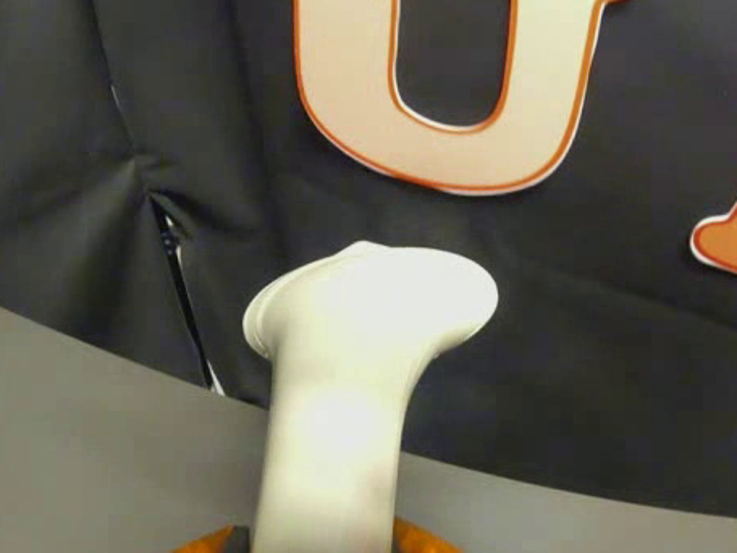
Let me know the depth of the spot at 7,157. Give it in cm. -> That's 49.1 cm.
Depth to the spot at 215,366, please. Give it in cm. -> The spot at 215,366 sits about 90.8 cm away.
From this vantage point, how far off is the spot at 370,193 in cm? -> Its depth is about 61.3 cm.
Is the spot at 21,122 at less than 100 cm from the camera? (Y/N) -> Y
Find the depth of the spot at 454,526. Give it in cm. -> It's roughly 20.8 cm from the lens.
